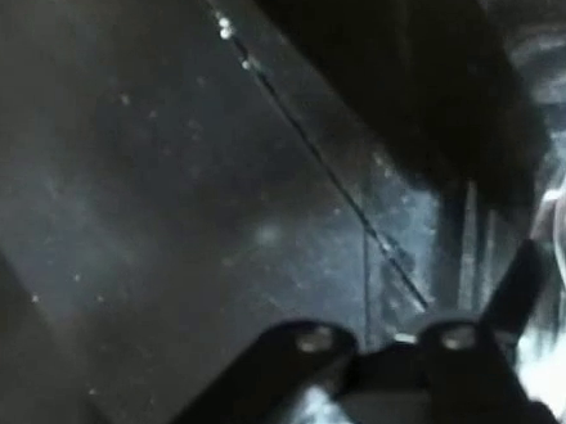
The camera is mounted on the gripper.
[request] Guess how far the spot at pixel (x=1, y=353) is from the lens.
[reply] 16.7 centimeters
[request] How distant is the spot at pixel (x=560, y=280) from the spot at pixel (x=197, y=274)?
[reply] 6.5 centimeters
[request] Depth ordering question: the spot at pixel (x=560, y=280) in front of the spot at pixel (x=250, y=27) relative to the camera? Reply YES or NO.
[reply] NO
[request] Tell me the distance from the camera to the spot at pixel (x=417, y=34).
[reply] 15.0 centimeters
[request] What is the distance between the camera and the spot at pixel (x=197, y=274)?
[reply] 16.5 centimeters
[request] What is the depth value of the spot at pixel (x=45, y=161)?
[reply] 15.2 centimeters
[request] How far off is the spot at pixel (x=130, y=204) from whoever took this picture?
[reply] 15.7 centimeters
